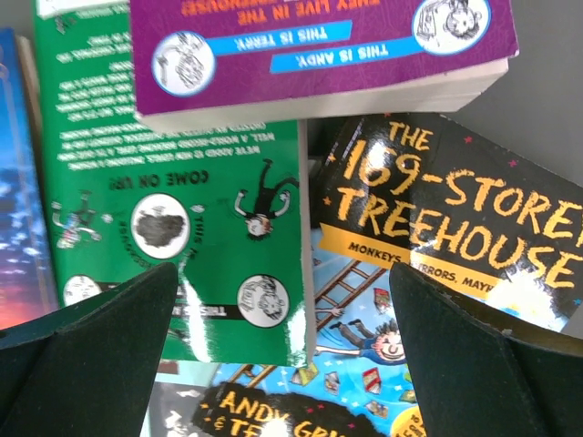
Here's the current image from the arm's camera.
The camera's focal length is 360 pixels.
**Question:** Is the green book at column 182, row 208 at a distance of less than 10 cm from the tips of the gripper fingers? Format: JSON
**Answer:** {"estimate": true}

